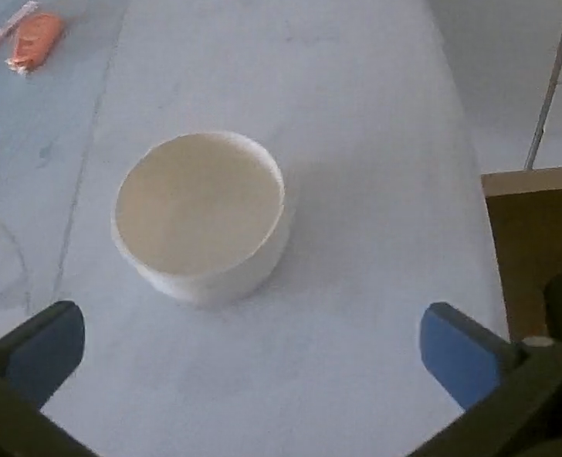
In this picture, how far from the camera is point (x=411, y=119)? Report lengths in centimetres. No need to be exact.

44 centimetres

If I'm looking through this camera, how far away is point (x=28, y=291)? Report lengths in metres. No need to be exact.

0.41 metres

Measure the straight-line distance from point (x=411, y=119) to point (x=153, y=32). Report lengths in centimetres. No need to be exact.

28 centimetres

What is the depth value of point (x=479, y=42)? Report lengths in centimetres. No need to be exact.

89 centimetres

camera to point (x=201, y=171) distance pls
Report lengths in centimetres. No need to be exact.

40 centimetres

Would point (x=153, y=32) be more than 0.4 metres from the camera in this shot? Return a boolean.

true

